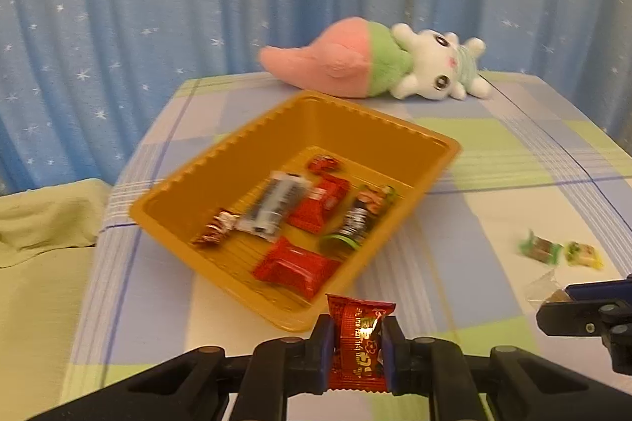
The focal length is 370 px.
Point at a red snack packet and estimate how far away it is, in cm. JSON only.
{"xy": [292, 267], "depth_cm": 29.6}
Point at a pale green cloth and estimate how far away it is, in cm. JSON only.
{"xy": [59, 217], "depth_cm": 69.2}
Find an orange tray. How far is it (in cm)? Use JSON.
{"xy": [378, 147], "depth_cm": 42.1}
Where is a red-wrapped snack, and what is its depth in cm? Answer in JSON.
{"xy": [358, 368], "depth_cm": 14.1}
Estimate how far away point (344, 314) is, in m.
0.15
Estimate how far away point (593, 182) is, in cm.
45.4
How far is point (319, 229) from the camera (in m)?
0.35
